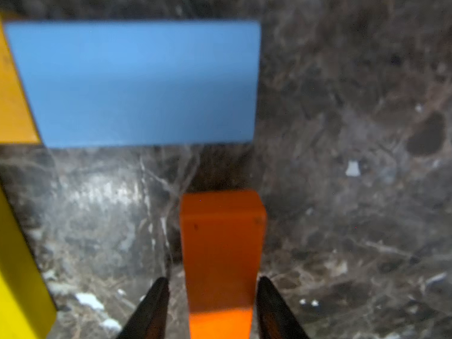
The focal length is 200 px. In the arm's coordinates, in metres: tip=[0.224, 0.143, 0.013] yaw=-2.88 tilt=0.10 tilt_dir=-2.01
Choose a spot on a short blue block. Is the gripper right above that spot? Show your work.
Short blue block: at (122, 83)
Where the gripper would land: (211, 283)
Gap right in the picture ≈ -0.025 m
Gap up in the picture ≈ 0.082 m
Picture right, in the arm's axes = (cos(yaw), sin(yaw)) = (cos(-2.88), sin(-2.88)) = (-0.966, -0.259)
Picture up, in the arm's axes = (-sin(yaw), cos(yaw)) = (0.259, -0.966)
Move = gap right × picture right + gap up × picture up = -0.025 × (-0.966, -0.259) + 0.082 × (0.259, -0.966) = (0.045, -0.073) m
New position = tip + move = (0.224, 0.143) + (0.045, -0.073) = (0.269, 0.070) m
Distance to move = √(0.045² + (-0.073)²) = 0.086 m
Lined up (within 0.02 m)? 0.086 ≥ 0.02, so no
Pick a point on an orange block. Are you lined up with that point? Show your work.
Orange block: at (220, 218)
Where the gripper would land: (211, 283)
Gap right in the picture ≈ 0.002 m
Gap up in the picture ≈ 0.042 m
Picture right, in the arm's axes = (cos(yaw), sin(yaw)) = (cos(-2.88), sin(-2.88)) = (-0.966, -0.259)
Picture up, in the arm's axes = (-sin(yaw), cos(yaw)) = (0.259, -0.966)
Move = gap right × picture right + gap up × picture up = 0.002 × (-0.966, -0.259) + 0.042 × (0.259, -0.966) = (0.009, -0.041) m
New position = tip + move = (0.224, 0.143) + (0.009, -0.041) = (0.233, 0.102) m
Distance to move = √(0.009² + (-0.041)²) = 0.042 m
Lined up (within 0.02 m)? 0.042 ≥ 0.02, so no
